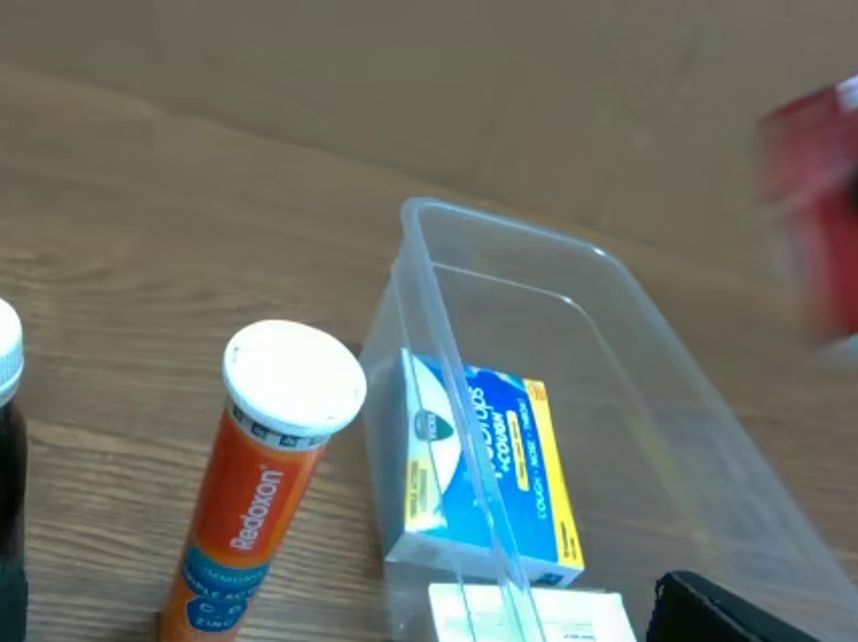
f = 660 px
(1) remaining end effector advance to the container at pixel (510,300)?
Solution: 27.5 cm
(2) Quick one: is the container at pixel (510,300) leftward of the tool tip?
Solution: no
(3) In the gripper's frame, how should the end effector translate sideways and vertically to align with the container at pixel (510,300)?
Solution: right 9.7 cm; down 5.7 cm
